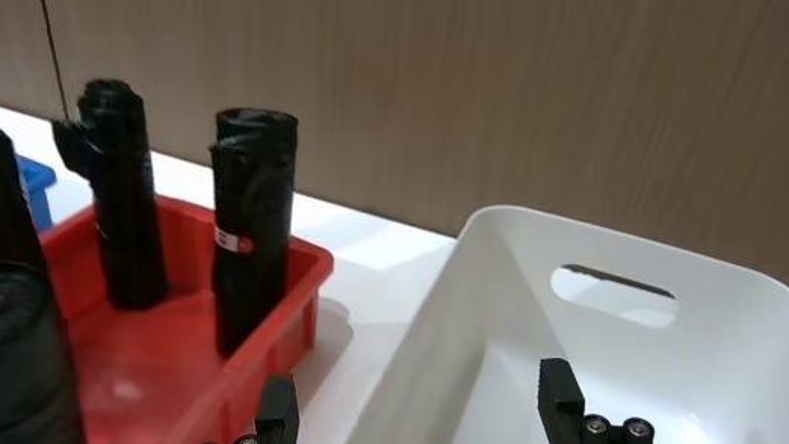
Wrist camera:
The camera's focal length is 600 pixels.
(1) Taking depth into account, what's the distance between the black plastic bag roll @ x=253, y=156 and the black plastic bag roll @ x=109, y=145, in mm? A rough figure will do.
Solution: The direct distance between the black plastic bag roll @ x=253, y=156 and the black plastic bag roll @ x=109, y=145 works out to 99 millimeters.
